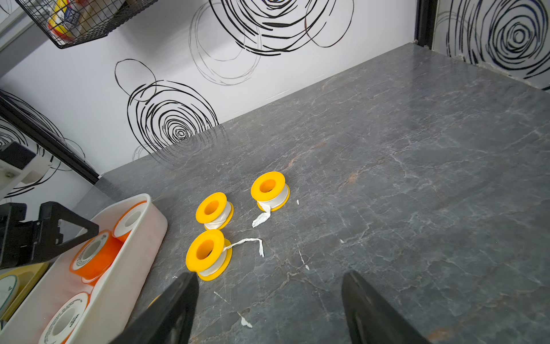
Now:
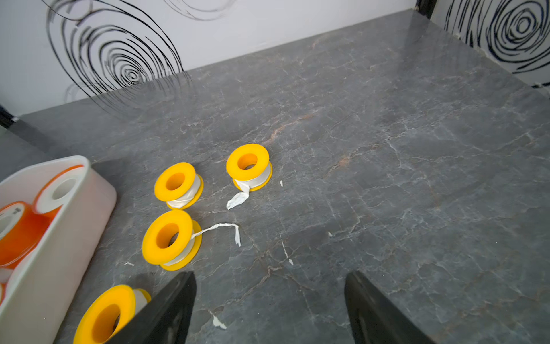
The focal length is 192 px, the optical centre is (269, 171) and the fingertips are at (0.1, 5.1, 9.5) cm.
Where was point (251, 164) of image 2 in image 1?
[271, 187]
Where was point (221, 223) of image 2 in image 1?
[247, 238]
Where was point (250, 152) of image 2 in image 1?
[270, 178]
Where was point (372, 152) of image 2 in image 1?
[378, 167]
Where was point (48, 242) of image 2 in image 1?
[120, 259]
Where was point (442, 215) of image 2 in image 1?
[449, 215]
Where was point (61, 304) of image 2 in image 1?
[125, 311]
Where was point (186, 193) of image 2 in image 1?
[219, 216]
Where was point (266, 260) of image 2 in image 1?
[286, 267]
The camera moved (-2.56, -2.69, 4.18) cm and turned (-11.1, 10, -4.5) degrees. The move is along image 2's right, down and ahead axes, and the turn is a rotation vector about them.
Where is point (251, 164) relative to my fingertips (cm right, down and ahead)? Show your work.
Match in image 1: (271, 187)
Lens distortion: small
Without the rotation = (271, 187) rotated by (11.1, -10, 4.5) degrees = (237, 148)
Parallax in y = 148 - 164 = -16 px
Pixels from centre = 148 - 171 = -23 px
Depth = (focal length * move down - pixels from centre * move ahead) / parallax = (192 * (-2.69) - (-23) * 4.18) / (-16) = (-516.48 - (-96.14)) / (-16) = -420.34 / (-16) = 26.3 cm
Right of the camera = (x - centre x) * depth / focal length = (251 - 269) * 26.3 / 192 = -2.5 cm
Down from the camera = (y - centre y) * depth / focal length = (164 - 171) * 26.3 / 192 = -1.0 cm
Offset = (right, down, depth) - fingertips = (-2.5, -1.0, 26.3) - (0.1, 5.1, 9.5) = (-2.6, -6.1, 16.8) cm
Between the fingers? no
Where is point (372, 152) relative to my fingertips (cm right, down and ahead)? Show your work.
Match in image 1: (378, 167)
Lens distortion: small
Without the rotation = (378, 167) rotated by (11.1, -10, 4.5) degrees = (340, 138)
Parallax in x = 340 - 372 = -32 px
Pixels from centre = 340 - 269 = 71 px
Depth = (focal length * move right - pixels from centre * move ahead) / parallax = (192 * (-2.56) - 71 * 4.18) / (-32) = (-491.52 - 296.78) / (-32) = -788.3 / (-32) = 24.6 cm
Right of the camera: about 13.1 cm
Down from the camera: about -2.3 cm
Offset = (right, down, depth) - fingertips = (13.1, -2.3, 24.6) - (0.1, 5.1, 9.5) = (13.0, -7.4, 15.1) cm
Between the fingers? no
